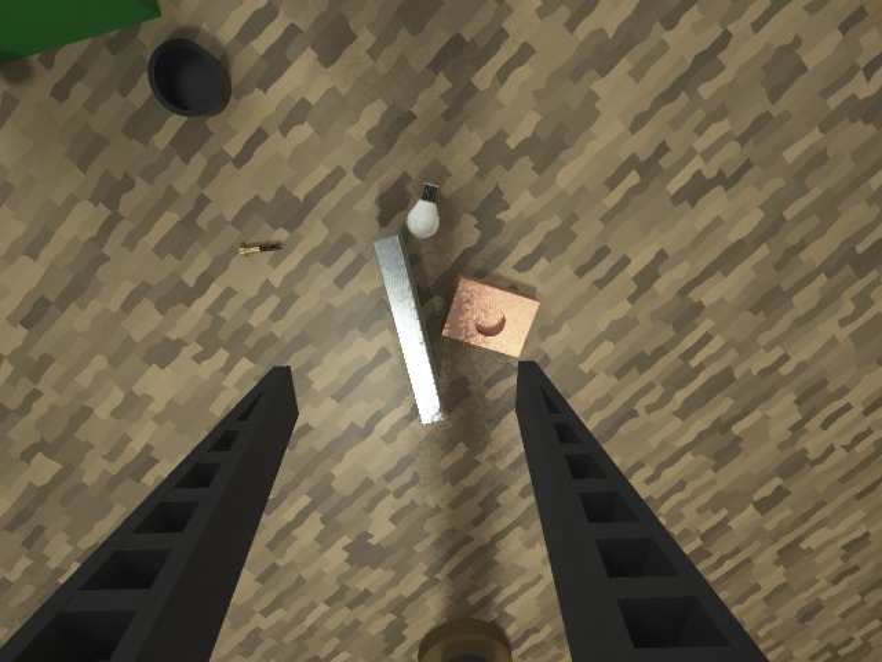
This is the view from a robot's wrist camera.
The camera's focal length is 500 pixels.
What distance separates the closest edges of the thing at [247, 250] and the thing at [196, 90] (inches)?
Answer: 3 inches
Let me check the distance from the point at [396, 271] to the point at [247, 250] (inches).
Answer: 5 inches
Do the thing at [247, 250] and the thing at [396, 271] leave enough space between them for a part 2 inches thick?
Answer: yes
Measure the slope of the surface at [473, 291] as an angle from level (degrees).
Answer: 0 deg
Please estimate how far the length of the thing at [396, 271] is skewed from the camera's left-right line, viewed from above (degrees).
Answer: 77 deg
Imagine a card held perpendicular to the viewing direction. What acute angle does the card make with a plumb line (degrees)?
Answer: 72 deg
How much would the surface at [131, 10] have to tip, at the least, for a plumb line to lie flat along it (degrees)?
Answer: 0 deg
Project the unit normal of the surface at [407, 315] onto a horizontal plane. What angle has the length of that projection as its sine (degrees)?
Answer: 0 deg
